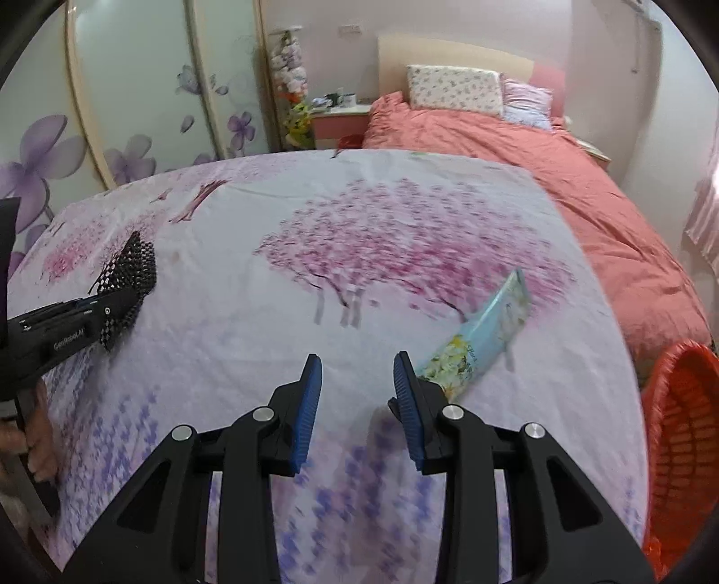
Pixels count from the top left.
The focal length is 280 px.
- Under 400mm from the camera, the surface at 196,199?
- yes
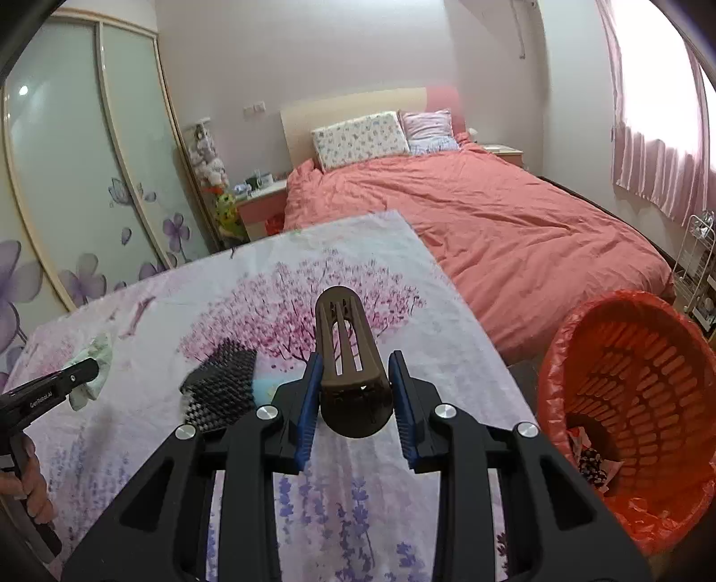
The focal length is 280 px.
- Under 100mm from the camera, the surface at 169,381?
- no
